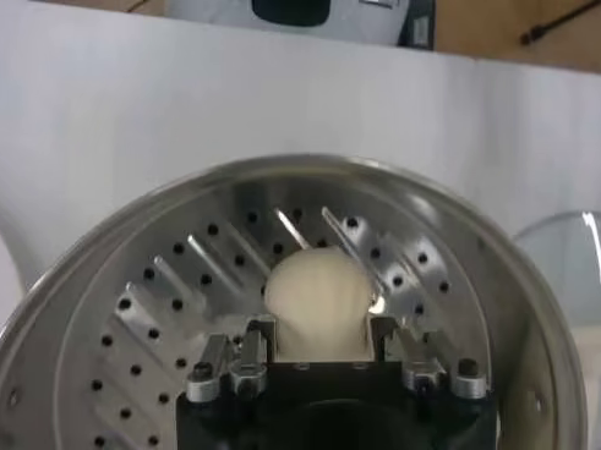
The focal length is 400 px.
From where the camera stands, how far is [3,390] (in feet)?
0.538

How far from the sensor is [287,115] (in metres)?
0.390

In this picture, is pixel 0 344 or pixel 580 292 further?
pixel 580 292

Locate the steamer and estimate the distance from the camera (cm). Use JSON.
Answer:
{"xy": [153, 306], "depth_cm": 24.0}

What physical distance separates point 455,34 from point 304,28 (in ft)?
1.983

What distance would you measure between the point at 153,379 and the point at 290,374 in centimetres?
12.7

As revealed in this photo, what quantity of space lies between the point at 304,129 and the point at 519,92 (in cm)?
23.8

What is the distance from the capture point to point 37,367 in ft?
0.638

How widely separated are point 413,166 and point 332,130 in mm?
92

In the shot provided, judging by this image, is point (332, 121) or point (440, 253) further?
point (332, 121)

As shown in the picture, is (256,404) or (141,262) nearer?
(256,404)

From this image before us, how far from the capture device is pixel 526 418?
234 millimetres

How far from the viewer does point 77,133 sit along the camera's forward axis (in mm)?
362

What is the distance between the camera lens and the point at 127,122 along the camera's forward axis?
368mm

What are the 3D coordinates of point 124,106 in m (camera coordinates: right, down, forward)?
(-0.160, -0.107, 0.366)

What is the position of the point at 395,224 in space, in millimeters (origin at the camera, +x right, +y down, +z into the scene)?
(60, 0, 253)

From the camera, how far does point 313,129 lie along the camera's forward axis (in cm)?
39.5

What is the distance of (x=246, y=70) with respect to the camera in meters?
0.382
